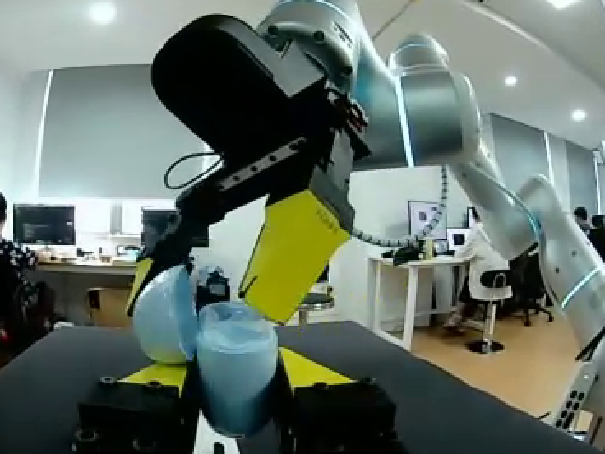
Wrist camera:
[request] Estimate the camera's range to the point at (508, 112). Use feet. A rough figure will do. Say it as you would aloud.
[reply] thirteen feet
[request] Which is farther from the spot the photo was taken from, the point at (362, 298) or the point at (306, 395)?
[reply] the point at (362, 298)
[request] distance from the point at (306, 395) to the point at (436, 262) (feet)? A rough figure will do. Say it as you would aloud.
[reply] eight feet
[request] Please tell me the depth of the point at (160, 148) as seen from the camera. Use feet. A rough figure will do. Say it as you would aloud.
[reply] nine feet
